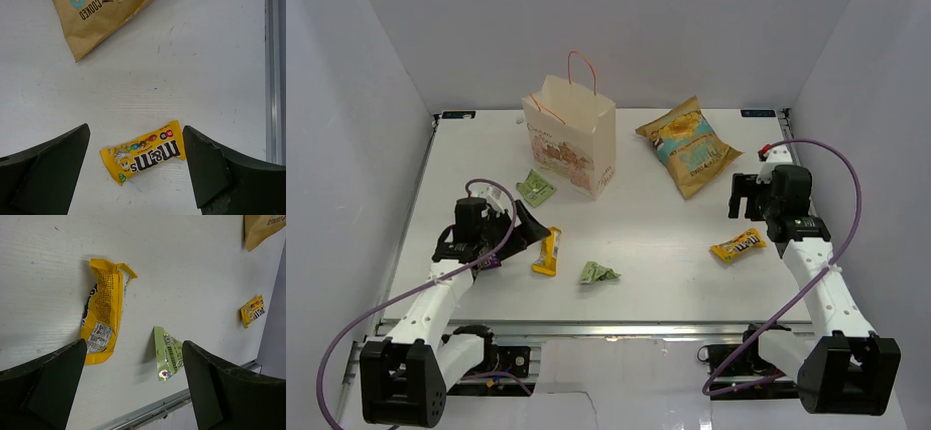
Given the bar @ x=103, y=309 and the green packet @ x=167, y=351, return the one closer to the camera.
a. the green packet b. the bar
b

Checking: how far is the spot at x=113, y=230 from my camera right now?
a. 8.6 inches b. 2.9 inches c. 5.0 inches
a

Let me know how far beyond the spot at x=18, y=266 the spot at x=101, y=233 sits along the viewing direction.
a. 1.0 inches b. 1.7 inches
b

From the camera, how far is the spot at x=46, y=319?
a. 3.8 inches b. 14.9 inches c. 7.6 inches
c

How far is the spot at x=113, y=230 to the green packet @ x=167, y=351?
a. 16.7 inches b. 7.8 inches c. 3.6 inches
b

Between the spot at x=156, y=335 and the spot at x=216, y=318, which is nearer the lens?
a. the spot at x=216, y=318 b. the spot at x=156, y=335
b

